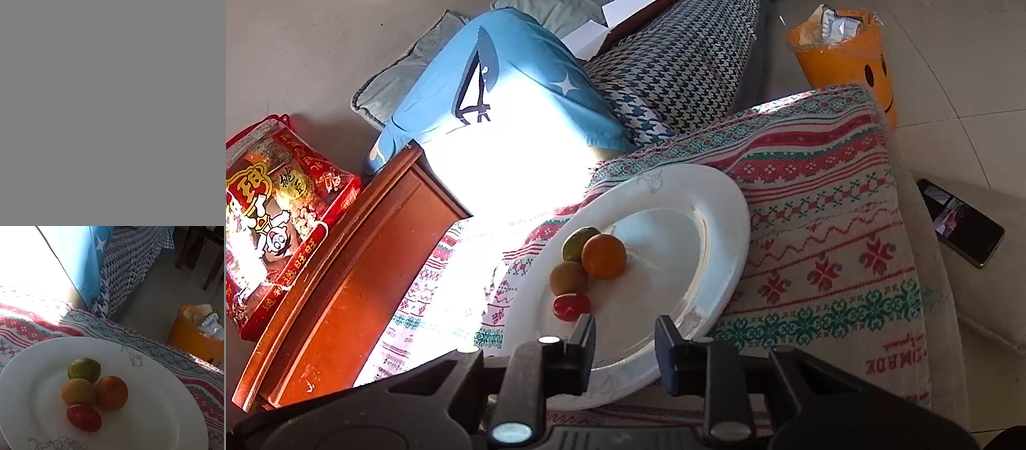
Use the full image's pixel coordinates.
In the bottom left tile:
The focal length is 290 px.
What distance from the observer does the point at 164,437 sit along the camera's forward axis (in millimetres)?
258

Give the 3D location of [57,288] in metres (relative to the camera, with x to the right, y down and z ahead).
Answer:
(-0.074, -0.070, 0.402)

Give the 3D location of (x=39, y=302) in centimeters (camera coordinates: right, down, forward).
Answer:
(-9.4, -4.8, 37.9)

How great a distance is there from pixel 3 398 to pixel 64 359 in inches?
3.52

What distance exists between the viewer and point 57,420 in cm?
23.5

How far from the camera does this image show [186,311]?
849 mm

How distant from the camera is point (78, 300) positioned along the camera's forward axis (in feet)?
1.363

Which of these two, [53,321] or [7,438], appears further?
[53,321]

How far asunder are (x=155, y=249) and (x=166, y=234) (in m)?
0.385

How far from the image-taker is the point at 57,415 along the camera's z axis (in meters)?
0.240

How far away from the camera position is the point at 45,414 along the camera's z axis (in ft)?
0.776

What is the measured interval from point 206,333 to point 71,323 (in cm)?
49.4

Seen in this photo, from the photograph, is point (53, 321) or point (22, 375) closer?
point (22, 375)

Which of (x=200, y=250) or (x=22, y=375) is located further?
(x=200, y=250)

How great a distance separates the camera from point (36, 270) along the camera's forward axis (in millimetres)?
393

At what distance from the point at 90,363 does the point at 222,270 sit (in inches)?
109.45

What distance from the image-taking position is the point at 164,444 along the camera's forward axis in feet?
0.826
